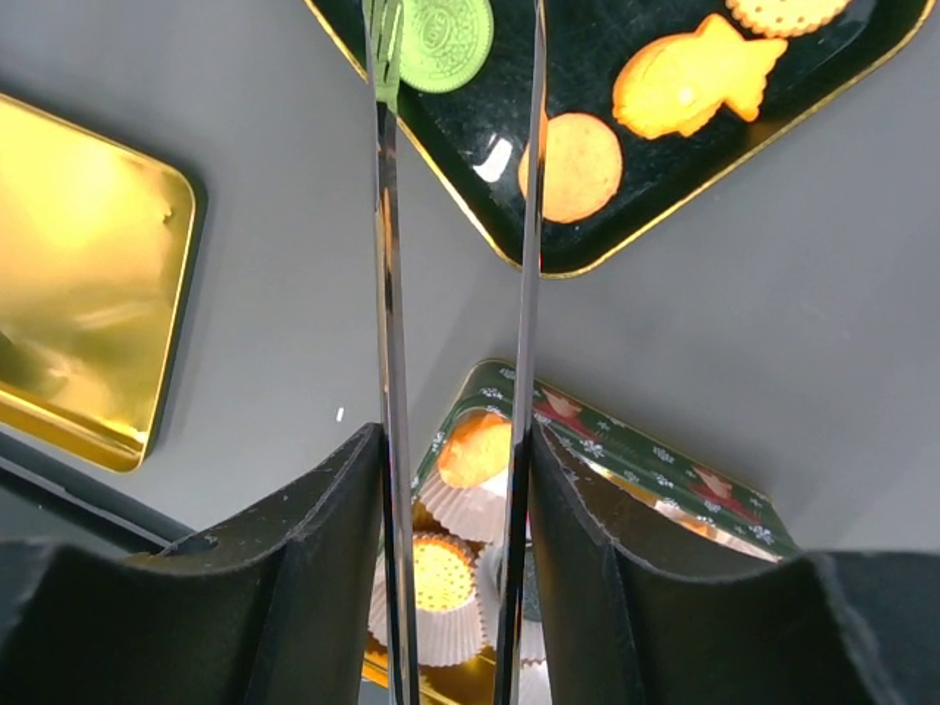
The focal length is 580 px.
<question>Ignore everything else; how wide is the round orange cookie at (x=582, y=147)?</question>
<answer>31 mm</answer>
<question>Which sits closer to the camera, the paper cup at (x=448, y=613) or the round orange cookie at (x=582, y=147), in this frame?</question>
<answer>the round orange cookie</answer>
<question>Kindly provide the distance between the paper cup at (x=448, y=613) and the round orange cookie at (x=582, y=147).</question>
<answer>232 mm</answer>
